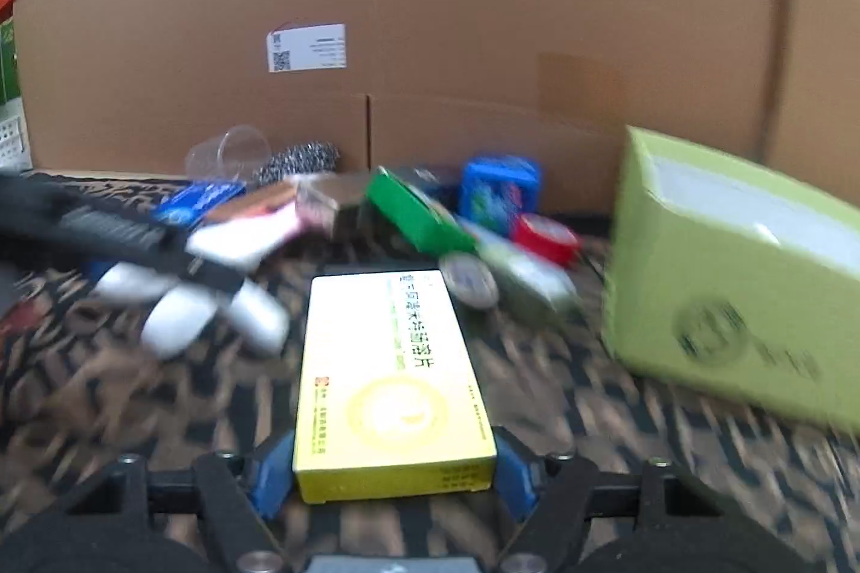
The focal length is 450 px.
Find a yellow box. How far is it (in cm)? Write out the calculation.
Location: (391, 419)
Endpoints: (300, 391), (474, 377)
Size in the image = √((474 − 300)² + (391 − 377)²) = 175 px
True size ≈ 5.6 cm
Distance from the camera = focal length × true size ÷ size in the image = 450 × 5.6 ÷ 175 = 14.4 cm
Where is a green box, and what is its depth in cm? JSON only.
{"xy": [741, 275], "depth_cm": 14.6}
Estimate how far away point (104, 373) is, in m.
0.190
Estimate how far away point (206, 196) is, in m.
0.333
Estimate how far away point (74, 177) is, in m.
0.486
